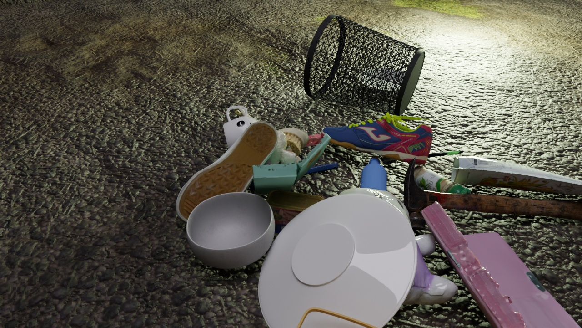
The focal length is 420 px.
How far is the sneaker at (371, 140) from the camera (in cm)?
85.6
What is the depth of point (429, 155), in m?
0.875
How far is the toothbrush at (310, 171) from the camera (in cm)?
81.7
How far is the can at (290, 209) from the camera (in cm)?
68.8
